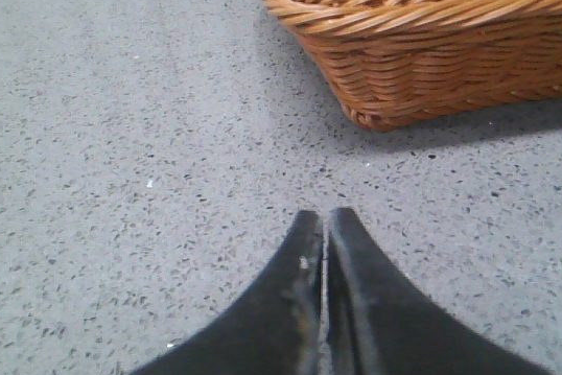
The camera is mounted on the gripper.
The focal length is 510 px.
Q: From the camera, how far is the brown wicker basket located at (457,50), in cm?
A: About 18.5 cm
Q: pointing at the brown wicker basket located at (457,50): required horizontal and vertical move
Give it in cm.
A: Right: 5.0 cm, then up: 3.2 cm
